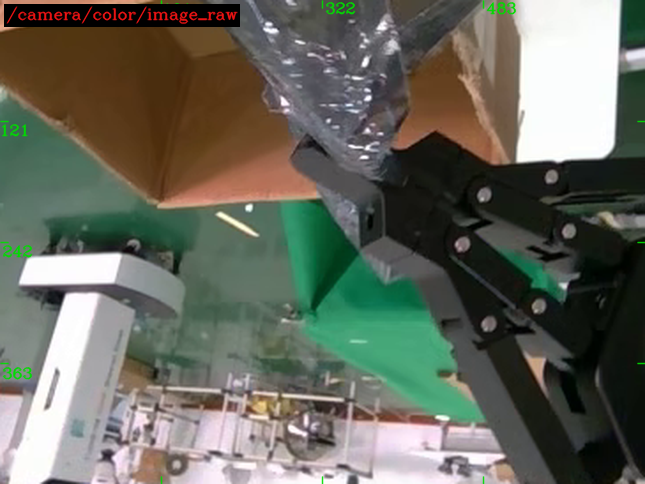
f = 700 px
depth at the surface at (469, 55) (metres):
0.38
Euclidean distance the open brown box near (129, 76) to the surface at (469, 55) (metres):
0.32
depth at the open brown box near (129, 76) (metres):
0.58
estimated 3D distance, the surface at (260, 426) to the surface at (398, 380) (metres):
4.40
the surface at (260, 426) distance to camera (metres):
6.06
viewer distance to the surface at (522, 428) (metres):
0.18
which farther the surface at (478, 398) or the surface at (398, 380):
surface at (398, 380)
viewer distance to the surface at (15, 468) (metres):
2.95
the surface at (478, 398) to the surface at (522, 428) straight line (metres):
0.02
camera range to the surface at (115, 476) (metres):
6.14
